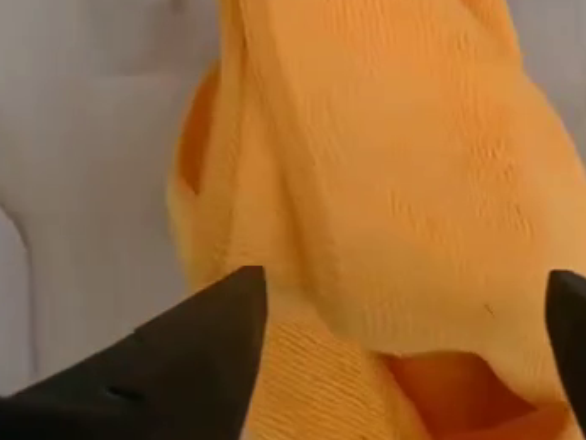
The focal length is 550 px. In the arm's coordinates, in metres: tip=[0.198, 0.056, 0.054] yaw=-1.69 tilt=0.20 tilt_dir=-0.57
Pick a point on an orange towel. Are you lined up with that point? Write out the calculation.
Orange towel: pixel (392, 209)
Going straight down, the gripper lands at: (412, 283)
Error right in the image ≈ -0.004 m
Error up in the image ≈ 0.014 m
Image right, in the arm's axes = (cos(yaw), sin(yaw)) = (cos(-1.69), sin(-1.69)) = (-0.119, -0.993)
Image up, in the arm's axes = (-sin(yaw), cos(yaw)) = (0.993, -0.119)
Move = error right × image right + error up × image up = -0.004 × (-0.119, -0.993) + 0.014 × (0.993, -0.119) = (0.014, 0.002) m
Goal = tip + move = (0.198, 0.056) + (0.014, 0.002) = (0.212, 0.058) m
Distance to move = √(0.014² + 0.002²) = 0.014 m
Lined up (within 0.02 m)? 0.014 < 0.02, so yes
